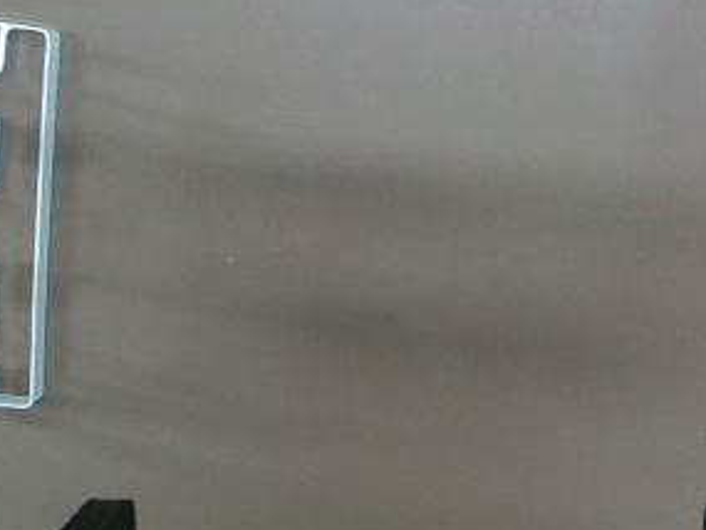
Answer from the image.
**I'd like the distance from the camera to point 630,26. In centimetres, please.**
The depth is 51.3 cm.

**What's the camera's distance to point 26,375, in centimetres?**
The camera is 61.8 cm from point 26,375.

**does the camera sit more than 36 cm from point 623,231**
yes

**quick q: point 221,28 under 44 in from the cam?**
yes

